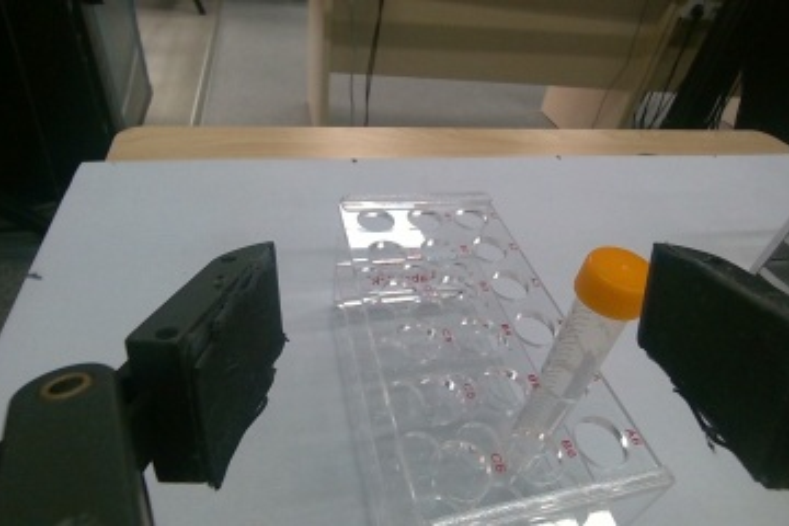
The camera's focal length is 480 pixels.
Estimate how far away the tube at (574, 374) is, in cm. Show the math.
Real size ≈ 6.6 cm
Edges: (543, 448), (627, 250)
Size in the image = √((627 − 543)² + (448 − 250)²) = 215 px
Distance from the camera = focal length × real size ÷ size in the image = 480 × 6.6 ÷ 215 = 14.7 cm
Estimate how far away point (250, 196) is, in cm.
34.4
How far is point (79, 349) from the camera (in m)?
0.229
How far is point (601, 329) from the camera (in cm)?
13.9
